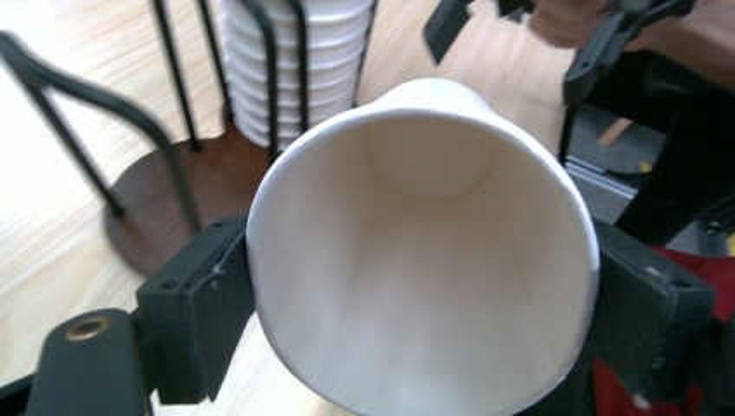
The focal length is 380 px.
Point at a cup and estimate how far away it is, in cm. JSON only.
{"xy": [422, 245], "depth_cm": 14.9}
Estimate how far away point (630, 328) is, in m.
0.067
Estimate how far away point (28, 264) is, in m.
0.204
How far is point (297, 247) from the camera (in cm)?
9.9
